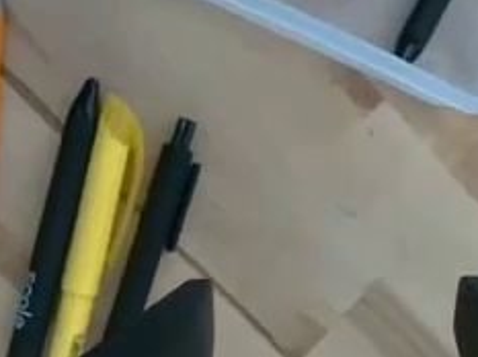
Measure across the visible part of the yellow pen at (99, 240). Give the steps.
Physical size ≈ 1.6 cm
Edge pixels: (72, 234), (122, 246)
Apparent size = √((122 − 72)² + (246 − 234)²) = 51 px
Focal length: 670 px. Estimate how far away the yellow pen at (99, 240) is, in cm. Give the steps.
Depth = focal length × physical size / apparent size = 670 × 1.6 / 51 = 21.0 cm
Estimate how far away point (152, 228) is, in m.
0.21
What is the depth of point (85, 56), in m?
0.21
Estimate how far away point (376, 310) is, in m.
0.24
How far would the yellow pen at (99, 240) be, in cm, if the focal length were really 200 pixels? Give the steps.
Depth = focal length × physical size / apparent size = 200 × 1.6 / 51 = 6.3 cm
